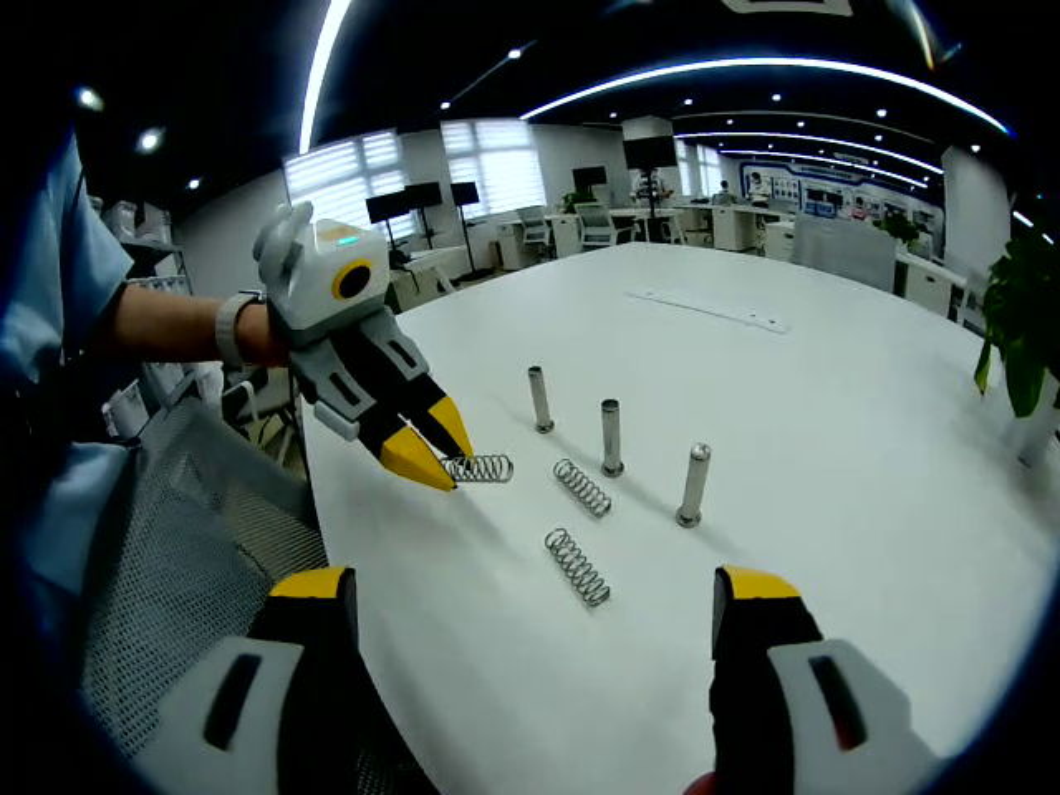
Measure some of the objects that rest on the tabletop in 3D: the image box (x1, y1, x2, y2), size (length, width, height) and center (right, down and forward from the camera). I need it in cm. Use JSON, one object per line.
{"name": "metal pin", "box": [676, 442, 711, 528], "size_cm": [1.4, 1.1, 6.0], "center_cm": [9.7, 5.6, 18.6]}

